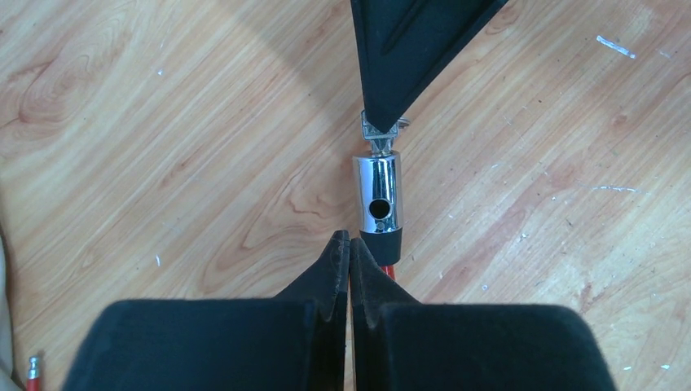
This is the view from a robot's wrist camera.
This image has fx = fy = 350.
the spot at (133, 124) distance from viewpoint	0.236 meters.
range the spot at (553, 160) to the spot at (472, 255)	0.078 meters.
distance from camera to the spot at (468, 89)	0.224 meters.
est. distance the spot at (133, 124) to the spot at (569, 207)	0.288 meters.
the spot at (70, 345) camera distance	0.226 meters.
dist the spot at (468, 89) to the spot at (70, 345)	0.306 meters.
